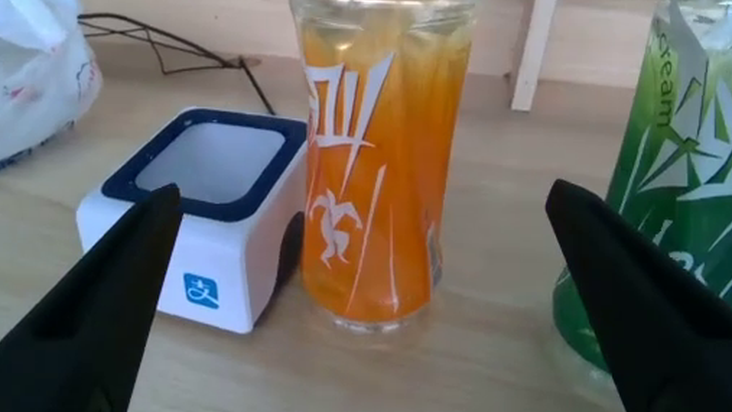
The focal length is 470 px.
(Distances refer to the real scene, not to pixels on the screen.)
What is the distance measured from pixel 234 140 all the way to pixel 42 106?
0.717ft

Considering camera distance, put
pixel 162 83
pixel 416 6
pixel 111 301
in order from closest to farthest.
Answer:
1. pixel 111 301
2. pixel 416 6
3. pixel 162 83

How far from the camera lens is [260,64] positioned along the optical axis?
571mm

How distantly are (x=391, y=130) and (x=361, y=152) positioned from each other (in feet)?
0.044

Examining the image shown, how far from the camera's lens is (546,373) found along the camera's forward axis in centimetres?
22.2

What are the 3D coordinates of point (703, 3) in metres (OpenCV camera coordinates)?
(0.094, -0.057, 0.140)

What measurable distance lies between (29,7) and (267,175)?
1.232 ft

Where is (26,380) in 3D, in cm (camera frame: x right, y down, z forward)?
(-4.8, 2.5, 6.3)

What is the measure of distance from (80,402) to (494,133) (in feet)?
1.307

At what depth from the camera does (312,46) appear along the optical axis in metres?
0.153

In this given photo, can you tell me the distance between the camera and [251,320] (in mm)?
208

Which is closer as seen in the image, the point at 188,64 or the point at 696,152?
the point at 696,152

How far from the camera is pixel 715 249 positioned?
155mm

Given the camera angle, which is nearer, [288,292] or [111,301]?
[111,301]

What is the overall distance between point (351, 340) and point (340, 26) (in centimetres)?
14.9

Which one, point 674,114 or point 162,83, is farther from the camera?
point 162,83

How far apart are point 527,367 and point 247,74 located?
0.439 metres

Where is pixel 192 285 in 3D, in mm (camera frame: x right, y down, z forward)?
(-77, 35, 204)

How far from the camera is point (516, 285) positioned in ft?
0.882

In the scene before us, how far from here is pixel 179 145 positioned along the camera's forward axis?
9.99 inches

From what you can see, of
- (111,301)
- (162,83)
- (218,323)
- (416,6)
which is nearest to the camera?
(111,301)

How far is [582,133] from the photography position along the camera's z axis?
0.421m

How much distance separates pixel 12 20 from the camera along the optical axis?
434mm
